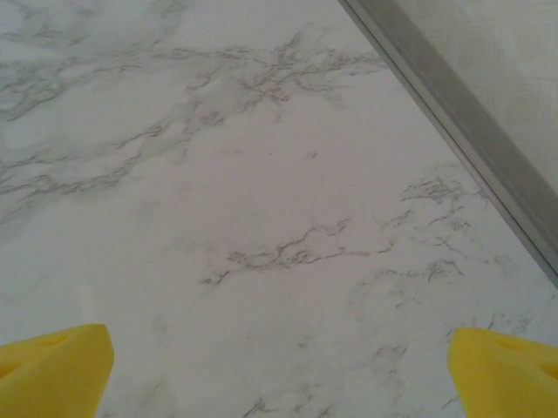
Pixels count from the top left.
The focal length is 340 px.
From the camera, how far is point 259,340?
Looks like 18 cm.

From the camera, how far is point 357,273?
Looks like 20 cm.

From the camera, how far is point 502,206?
Looks like 25 cm.

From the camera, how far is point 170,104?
Looks like 23 cm.

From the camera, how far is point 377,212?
Looks like 22 cm.

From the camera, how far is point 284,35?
Looks like 28 cm.

